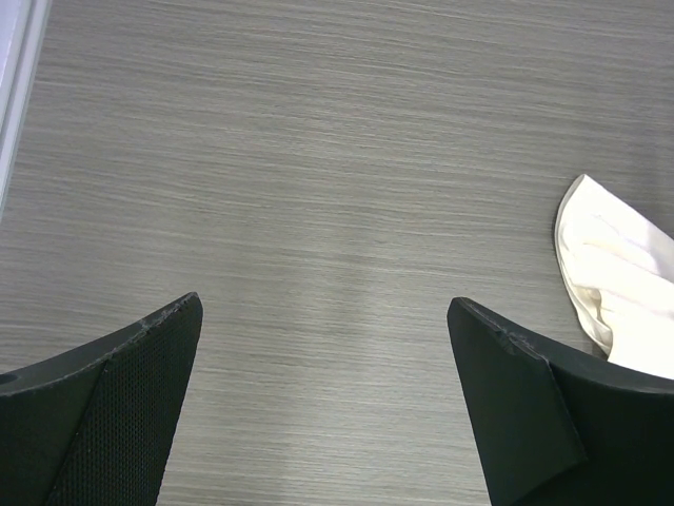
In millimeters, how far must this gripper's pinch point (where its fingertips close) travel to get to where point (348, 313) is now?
222

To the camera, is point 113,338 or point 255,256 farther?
point 255,256

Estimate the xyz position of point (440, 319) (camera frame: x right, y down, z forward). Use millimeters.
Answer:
(92, 58, 372)

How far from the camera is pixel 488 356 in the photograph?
11.6cm

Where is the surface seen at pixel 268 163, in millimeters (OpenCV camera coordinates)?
(-65, -85, 384)

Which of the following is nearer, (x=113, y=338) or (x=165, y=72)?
(x=113, y=338)

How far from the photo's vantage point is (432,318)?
14.62 inches

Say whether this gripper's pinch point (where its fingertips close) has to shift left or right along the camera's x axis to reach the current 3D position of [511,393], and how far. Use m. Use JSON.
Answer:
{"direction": "right", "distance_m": 0.046}

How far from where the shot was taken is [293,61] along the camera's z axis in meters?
0.400

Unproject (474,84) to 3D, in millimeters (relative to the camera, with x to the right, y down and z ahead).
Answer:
(135, -168, 405)

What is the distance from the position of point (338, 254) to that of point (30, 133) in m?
0.306

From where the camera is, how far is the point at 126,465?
9.4 cm

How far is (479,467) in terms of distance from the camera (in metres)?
0.355

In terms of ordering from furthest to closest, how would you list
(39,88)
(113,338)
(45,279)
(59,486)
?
(39,88), (45,279), (113,338), (59,486)

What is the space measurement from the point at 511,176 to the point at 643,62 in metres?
0.192

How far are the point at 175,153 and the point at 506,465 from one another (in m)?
0.368

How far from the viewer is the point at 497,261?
38.1 centimetres

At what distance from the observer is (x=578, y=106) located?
40.8cm

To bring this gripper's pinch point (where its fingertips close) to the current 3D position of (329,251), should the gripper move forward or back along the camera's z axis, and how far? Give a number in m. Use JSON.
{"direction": "forward", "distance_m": 0.226}

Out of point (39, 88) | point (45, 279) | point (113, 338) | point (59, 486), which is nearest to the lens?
point (59, 486)

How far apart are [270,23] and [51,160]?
0.799ft

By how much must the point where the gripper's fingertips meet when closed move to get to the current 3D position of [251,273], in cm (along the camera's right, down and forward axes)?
(-7.4, -0.2, 22.0)

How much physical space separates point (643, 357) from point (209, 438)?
0.387 metres

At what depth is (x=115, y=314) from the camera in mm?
358

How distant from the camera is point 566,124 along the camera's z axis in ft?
1.326

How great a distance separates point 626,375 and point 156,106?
415 mm

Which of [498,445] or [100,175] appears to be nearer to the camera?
[498,445]
